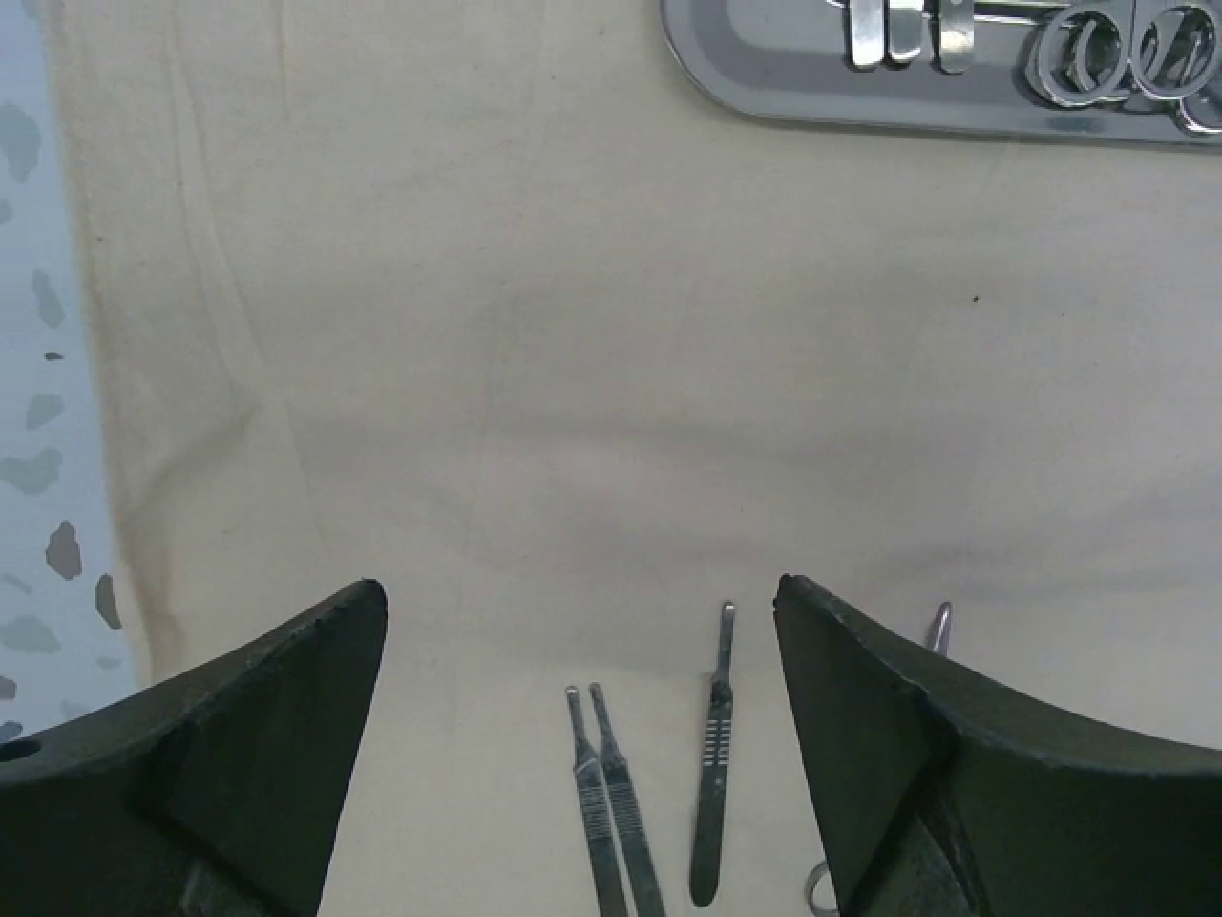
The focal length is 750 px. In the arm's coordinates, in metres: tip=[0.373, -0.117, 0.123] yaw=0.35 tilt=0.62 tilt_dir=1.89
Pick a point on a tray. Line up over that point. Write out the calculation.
Tray: at (770, 58)
Spot straight below the gripper: (587, 467)
Error right in the picture ~ 0.056 m
Error up in the picture ~ 0.128 m
Picture right, in the arm's axes = (cos(yaw), sin(yaw)) = (cos(0.35), sin(0.35)) = (0.939, 0.343)
Picture up, in the arm's axes = (-sin(yaw), cos(yaw)) = (-0.343, 0.939)
Move = error right * picture right + error up * picture up = 0.056 * (0.939, 0.343) + 0.128 * (-0.343, 0.939) = (0.009, 0.139) m
New position = tip + move = (0.373, -0.117) + (0.009, 0.139) = (0.382, 0.022) m
Distance to move = sqrt(0.009**2 + 0.139**2) = 0.139 m
Lined up before moving (within 0.02 m)? 0.139 >= 0.02, so no
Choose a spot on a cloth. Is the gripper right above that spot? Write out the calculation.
Cloth: at (482, 323)
Spot straight below the gripper: (587, 467)
Error right in the picture ~ -0.034 m
Error up in the picture ~ 0.047 m
Picture right, in the arm's axes = (cos(yaw), sin(yaw)) = (cos(0.35), sin(0.35)) = (0.939, 0.343)
Picture up, in the arm's axes = (-sin(yaw), cos(yaw)) = (-0.343, 0.939)
Move = error right * picture right + error up * picture up = -0.034 * (0.939, 0.343) + 0.047 * (-0.343, 0.939) = (-0.048, 0.032) m
New position = tip + move = (0.373, -0.117) + (-0.048, 0.032) = (0.325, -0.085) m
Distance to move = sqrt((-0.048)**2 + 0.032**2) = 0.058 m
Lined up (within 0.02 m)? 0.058 >= 0.02, so no
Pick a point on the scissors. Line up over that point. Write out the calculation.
Scissors: at (1156, 58)
Spot straight below the gripper: (587, 467)
Error right in the picture ~ 0.178 m
Error up in the picture ~ 0.131 m
Picture right, in the arm's axes = (cos(yaw), sin(yaw)) = (cos(0.35), sin(0.35)) = (0.939, 0.343)
Picture up, in the arm's axes = (-sin(yaw), cos(yaw)) = (-0.343, 0.939)
Move = error right * picture right + error up * picture up = 0.178 * (0.939, 0.343) + 0.131 * (-0.343, 0.939) = (0.122, 0.184) m
New position = tip + move = (0.373, -0.117) + (0.122, 0.184) = (0.495, 0.067) m
Distance to move = sqrt(0.122**2 + 0.184**2) = 0.221 m
Lined up before moving (within 0.02 m)? 0.221 >= 0.02, so no
